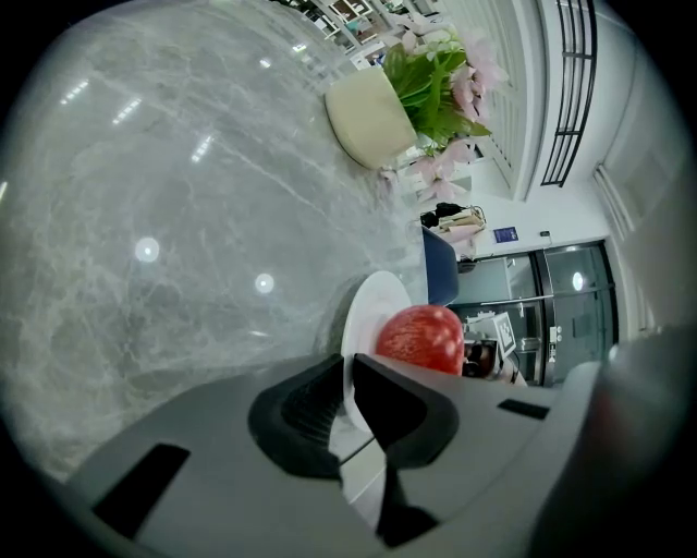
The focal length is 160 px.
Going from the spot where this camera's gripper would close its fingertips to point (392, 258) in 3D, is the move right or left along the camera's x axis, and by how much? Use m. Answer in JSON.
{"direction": "right", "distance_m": 0.061}

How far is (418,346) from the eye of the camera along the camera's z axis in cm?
11.8

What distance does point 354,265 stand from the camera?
0.159 meters

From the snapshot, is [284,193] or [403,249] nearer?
[284,193]

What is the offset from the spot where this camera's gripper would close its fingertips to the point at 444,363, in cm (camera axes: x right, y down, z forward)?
(7.0, 1.6, 0.1)

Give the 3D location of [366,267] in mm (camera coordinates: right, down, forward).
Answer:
(21, -10, 177)

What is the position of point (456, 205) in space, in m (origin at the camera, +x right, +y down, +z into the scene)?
(2.121, -1.383, 2.698)

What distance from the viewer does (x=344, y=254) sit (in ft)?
0.486

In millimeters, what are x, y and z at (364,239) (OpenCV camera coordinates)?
(19, -42, 180)

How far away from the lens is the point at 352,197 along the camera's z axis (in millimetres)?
170

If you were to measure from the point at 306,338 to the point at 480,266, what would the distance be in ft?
12.675

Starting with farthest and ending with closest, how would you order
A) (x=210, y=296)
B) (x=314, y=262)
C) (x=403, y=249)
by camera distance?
(x=403, y=249)
(x=314, y=262)
(x=210, y=296)

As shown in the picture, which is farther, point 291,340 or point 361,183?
point 361,183

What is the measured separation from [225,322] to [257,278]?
0.091 feet

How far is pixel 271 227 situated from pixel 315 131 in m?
0.123

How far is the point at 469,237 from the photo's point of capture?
262.3 centimetres

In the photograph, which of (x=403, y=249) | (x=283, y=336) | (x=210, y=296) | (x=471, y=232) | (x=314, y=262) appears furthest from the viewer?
(x=471, y=232)

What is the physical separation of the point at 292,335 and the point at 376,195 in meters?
0.217

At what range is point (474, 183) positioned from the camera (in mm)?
2803

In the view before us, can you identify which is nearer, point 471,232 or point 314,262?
point 314,262

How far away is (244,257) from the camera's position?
0.078 meters

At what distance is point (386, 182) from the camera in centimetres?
26.5

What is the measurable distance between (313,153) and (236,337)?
0.508 ft

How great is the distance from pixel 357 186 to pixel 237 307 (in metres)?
0.180

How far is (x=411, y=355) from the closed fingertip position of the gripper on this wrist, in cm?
4.4

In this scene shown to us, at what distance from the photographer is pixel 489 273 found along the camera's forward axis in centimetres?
269.3

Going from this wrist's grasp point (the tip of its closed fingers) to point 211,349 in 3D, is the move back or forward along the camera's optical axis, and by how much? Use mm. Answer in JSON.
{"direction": "back", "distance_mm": 51}
